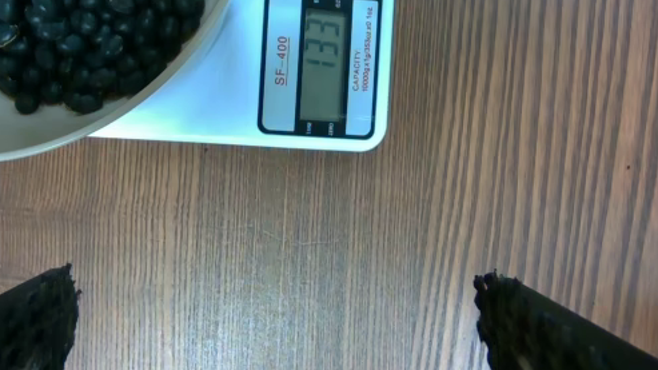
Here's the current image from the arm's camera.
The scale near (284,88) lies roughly 11.9 cm from the fingertips.
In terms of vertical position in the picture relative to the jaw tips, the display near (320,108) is further up.
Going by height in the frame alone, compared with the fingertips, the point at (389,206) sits higher.
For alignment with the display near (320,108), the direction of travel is right.
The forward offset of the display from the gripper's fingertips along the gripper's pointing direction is 11.7 cm.
